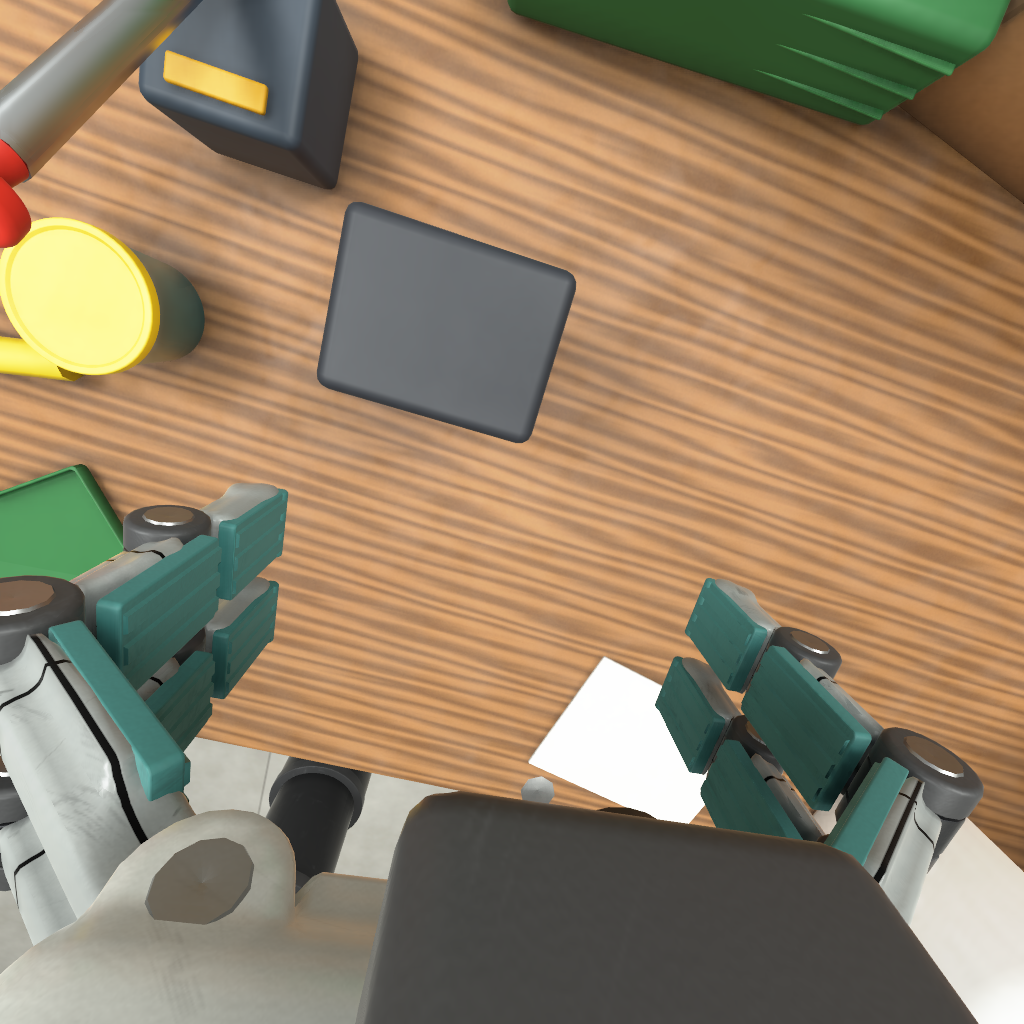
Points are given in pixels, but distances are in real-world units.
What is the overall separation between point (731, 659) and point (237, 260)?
0.47m

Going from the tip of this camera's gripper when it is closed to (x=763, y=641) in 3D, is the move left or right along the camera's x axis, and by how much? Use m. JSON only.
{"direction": "right", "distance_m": 0.069}

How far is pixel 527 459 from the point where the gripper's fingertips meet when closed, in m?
0.33

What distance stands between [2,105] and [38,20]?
309 mm

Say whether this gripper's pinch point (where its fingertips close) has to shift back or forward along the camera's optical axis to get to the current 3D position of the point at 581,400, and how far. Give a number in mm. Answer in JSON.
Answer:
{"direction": "forward", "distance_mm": 307}

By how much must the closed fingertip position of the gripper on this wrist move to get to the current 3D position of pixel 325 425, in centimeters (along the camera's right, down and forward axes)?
(-16.4, -10.8, 30.6)

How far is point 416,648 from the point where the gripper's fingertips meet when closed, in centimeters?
40.5

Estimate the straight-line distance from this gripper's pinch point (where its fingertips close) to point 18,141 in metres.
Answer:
0.25

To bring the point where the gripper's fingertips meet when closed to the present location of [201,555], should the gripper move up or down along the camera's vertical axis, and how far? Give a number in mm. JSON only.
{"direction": "up", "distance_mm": 20}

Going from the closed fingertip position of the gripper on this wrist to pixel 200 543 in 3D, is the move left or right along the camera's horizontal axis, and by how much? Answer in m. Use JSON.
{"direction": "left", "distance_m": 0.054}

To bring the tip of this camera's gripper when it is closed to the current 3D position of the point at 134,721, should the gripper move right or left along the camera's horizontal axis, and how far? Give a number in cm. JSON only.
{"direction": "left", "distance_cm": 3.6}

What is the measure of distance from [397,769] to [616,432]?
44.9cm

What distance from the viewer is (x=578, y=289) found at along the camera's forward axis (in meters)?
0.43

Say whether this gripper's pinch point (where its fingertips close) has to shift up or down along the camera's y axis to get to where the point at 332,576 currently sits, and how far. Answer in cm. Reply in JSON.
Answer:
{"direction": "down", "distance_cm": 3.7}

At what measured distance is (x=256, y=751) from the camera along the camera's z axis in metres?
1.48

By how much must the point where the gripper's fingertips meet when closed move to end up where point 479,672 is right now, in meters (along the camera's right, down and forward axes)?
(-0.029, 0.146, 0.388)

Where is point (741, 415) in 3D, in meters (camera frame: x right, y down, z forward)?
(0.215, -0.091, 0.463)

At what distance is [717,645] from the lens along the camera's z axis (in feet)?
0.44

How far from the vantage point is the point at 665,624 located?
52.5 cm

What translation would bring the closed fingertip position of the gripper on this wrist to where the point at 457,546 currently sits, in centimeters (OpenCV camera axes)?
(-4.8, 0.6, 34.5)
